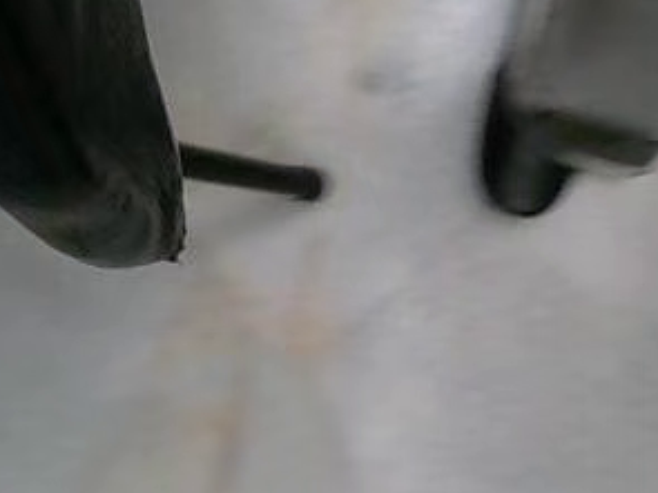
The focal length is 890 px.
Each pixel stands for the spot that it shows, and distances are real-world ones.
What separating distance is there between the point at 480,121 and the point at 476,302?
124 millimetres

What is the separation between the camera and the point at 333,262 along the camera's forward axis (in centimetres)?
62.3

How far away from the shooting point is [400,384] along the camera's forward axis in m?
0.61

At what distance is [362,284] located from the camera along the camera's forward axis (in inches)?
24.44

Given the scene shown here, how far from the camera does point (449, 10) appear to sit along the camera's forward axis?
602 mm

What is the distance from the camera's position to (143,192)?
0.09 m

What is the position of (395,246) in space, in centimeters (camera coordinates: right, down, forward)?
(4.7, 0.1, 62.0)

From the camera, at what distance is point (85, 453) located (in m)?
0.64

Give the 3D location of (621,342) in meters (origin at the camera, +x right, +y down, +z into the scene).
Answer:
(0.205, 0.067, 0.605)

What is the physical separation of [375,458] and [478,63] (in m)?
0.28

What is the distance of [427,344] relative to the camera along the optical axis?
2.015 ft

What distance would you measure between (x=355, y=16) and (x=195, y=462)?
1.067 feet

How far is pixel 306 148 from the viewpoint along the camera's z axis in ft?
2.06

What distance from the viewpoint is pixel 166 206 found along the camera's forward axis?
0.10 meters

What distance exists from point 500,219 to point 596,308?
0.303ft

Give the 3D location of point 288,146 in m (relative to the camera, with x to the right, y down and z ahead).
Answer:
(-0.027, -0.068, 0.629)

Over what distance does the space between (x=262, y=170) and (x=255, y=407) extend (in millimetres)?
171

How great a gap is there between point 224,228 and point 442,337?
17.0cm
